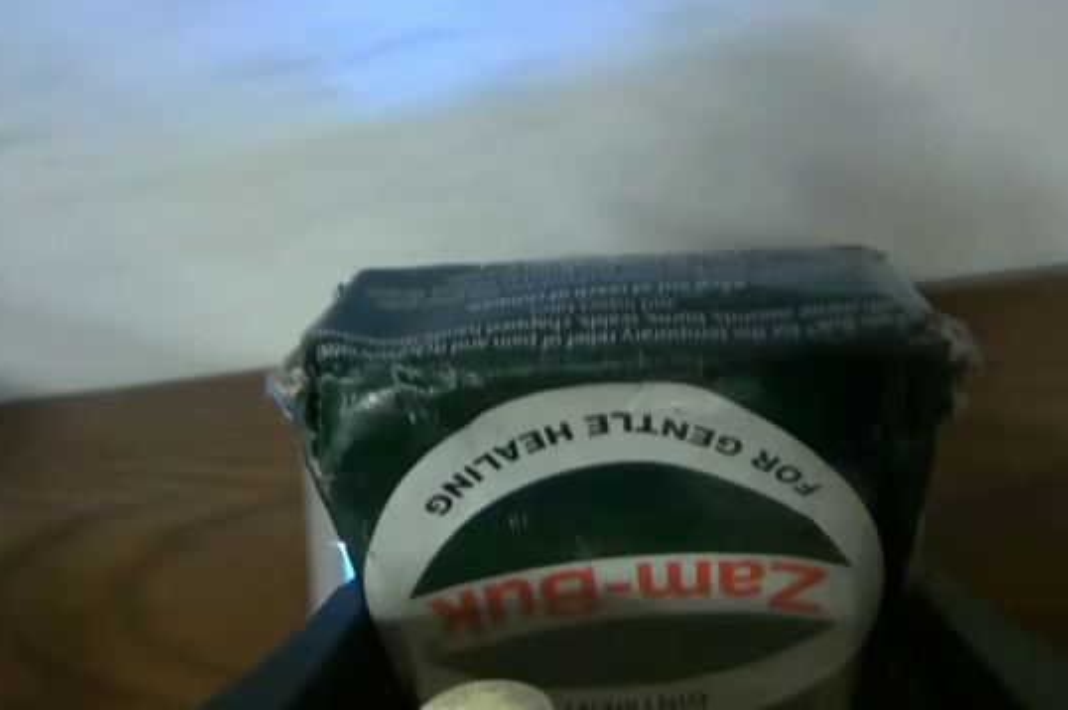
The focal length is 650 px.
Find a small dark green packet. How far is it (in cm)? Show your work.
Location: (620, 433)
Opposite edges: (322, 497), (927, 474)
Size in pixels = √((927 - 322)² + (497 - 474)²) = 605 px
Real size ≈ 6.1 cm
Distance from the camera = focal length × real size / size in pixels = 650 × 6.1 / 605 = 6.6 cm
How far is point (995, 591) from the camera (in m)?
0.189
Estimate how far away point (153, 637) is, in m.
0.259
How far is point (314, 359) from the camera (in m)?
0.064
